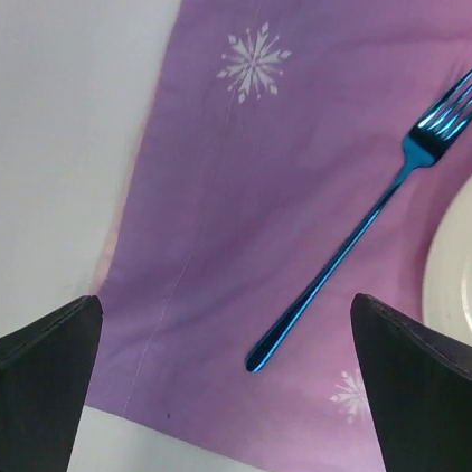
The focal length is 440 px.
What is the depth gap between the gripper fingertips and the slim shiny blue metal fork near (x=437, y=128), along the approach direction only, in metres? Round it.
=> I'd say 0.13 m.
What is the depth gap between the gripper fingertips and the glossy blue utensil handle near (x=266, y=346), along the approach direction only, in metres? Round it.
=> I'd say 0.05 m.
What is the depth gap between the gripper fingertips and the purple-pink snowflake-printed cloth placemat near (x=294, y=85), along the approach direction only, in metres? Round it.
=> I'd say 0.15 m.
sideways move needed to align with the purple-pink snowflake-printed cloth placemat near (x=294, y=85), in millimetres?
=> It's 40 mm to the right.
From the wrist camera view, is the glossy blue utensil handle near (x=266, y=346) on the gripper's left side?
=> no
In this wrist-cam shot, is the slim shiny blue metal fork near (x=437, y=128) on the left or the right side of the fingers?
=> Right, no doubt.
